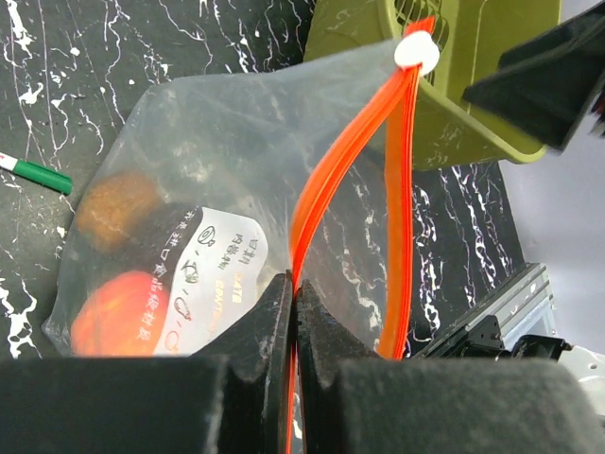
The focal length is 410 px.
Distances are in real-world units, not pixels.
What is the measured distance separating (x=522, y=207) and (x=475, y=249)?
0.15 meters

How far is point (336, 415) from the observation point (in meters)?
0.03

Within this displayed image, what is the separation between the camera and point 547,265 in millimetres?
741

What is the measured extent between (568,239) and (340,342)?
75.7cm

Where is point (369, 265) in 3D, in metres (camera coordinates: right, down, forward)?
(0.083, 0.048, 0.509)

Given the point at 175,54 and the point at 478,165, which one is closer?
the point at 175,54

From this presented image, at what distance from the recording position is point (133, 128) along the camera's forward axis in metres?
0.35

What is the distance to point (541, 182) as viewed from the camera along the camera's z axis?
0.69 m

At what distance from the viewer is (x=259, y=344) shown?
0.08 meters

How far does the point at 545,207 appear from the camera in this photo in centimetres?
70.1

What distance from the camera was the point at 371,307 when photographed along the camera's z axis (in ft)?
1.66

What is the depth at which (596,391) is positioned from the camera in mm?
436

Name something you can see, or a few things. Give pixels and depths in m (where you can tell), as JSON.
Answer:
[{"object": "bag", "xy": [218, 199]}, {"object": "red-orange zipper", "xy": [333, 181]}, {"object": "green cap", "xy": [43, 176], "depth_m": 0.311}]

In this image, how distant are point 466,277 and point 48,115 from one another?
570 millimetres

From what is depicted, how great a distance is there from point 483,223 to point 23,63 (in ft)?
2.06

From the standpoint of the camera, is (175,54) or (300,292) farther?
(175,54)

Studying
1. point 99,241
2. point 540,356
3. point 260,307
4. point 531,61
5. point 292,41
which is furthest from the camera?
point 540,356

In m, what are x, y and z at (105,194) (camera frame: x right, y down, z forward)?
(-0.159, -0.026, 0.327)
